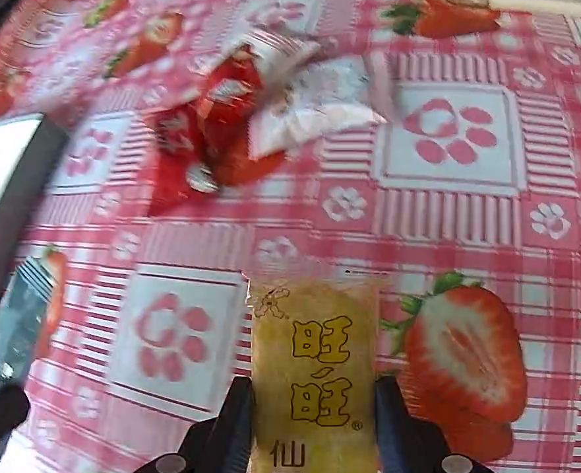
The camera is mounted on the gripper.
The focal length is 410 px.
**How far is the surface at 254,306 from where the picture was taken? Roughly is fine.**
12 centimetres

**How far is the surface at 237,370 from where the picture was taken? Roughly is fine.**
17 centimetres

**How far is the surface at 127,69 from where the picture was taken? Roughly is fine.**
32 centimetres

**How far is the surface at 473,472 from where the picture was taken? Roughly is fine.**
7 centimetres

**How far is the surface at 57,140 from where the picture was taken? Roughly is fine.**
29 centimetres

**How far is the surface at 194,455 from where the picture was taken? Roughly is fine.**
8 centimetres

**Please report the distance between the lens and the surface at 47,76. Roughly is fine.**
39 centimetres

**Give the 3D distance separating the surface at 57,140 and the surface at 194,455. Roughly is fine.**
30 centimetres

